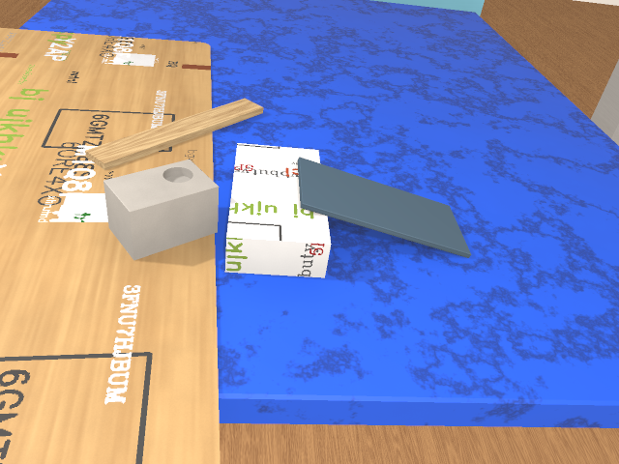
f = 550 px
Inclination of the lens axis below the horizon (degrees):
37
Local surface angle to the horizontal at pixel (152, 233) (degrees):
90
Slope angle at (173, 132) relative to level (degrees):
1
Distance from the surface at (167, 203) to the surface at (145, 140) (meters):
0.154
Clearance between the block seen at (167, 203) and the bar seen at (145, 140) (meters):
0.077
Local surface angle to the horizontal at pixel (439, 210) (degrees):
15
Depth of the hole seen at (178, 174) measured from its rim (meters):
0.007
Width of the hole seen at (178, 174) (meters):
0.021
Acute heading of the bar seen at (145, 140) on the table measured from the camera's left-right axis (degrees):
50
